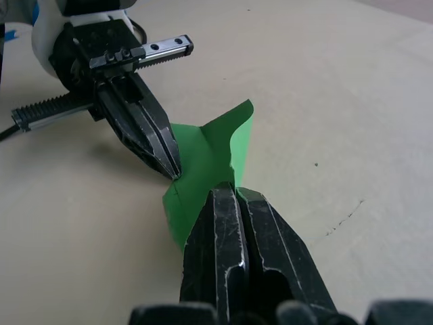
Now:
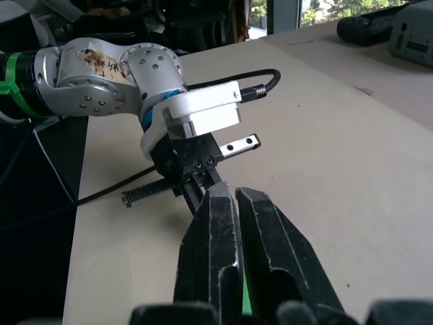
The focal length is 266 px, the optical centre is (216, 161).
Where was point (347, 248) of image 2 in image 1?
[325, 141]
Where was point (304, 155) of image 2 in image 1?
[269, 55]
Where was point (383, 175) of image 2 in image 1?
[358, 62]
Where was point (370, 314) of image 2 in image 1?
on the gripper
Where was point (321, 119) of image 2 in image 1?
[285, 19]
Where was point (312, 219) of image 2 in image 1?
[284, 117]
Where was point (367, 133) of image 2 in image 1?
[338, 26]
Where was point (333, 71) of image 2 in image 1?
out of view
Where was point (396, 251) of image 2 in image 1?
[379, 134]
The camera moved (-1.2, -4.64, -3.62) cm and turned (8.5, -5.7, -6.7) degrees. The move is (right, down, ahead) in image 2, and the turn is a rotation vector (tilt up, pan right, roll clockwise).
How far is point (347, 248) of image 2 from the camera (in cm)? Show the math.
Match in image 1: (325, 141)
Lens distortion: small
Without the rotation = (325, 141) rotated by (-8.5, 5.7, 6.7) degrees = (357, 196)
Parallax in y = 196 − 248 = -52 px
Pixels from centre = 196 − 161 = 35 px
Depth = (focal length × move down − pixels from centre × move ahead) / parallax = (266 × (-4.64) − 35 × (-3.62)) / (-52) = (-1234.24 − (-126.7)) / (-52) = -1107.54 / (-52) = 21.3 cm
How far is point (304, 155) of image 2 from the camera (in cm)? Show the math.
Match in image 1: (269, 55)
Lens distortion: small
Without the rotation = (269, 55) rotated by (-8.5, 5.7, 6.7) degrees = (304, 104)
Parallax in y = 104 − 155 = -51 px
Pixels from centre = 104 − 161 = -57 px
Depth = (focal length × move down − pixels from centre × move ahead) / parallax = (266 × (-4.64) − (-57) × (-3.62)) / (-51) = (-1234.24 − 206.34) / (-51) = -1440.58 / (-51) = 28.2 cm
